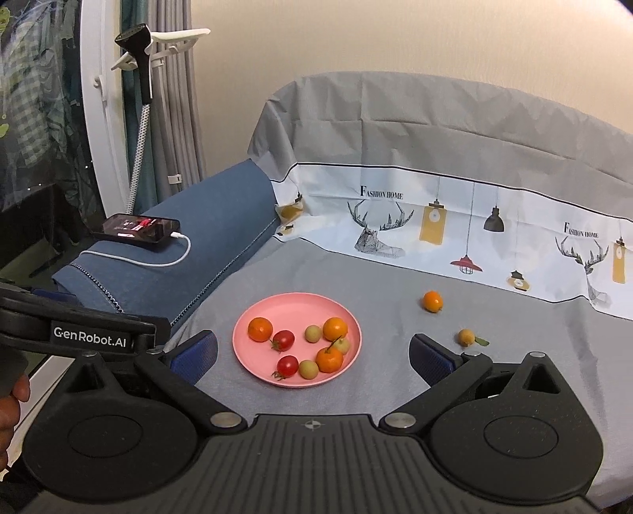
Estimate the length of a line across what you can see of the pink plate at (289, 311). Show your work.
Physical size ≈ 19.9 cm
Edge pixels: (233, 340), (361, 340)
Size in pixels = 361 - 233 = 128 px
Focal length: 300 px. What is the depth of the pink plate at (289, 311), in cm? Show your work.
Distance from the camera = focal length * physical size / size in pixels = 300 * 19.9 / 128 = 46.6 cm
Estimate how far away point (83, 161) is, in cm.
143.0
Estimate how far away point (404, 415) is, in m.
0.059
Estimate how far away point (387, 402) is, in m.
0.368
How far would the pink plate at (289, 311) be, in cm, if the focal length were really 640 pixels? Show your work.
Distance from the camera = focal length * physical size / size in pixels = 640 * 19.9 / 128 = 99.5 cm
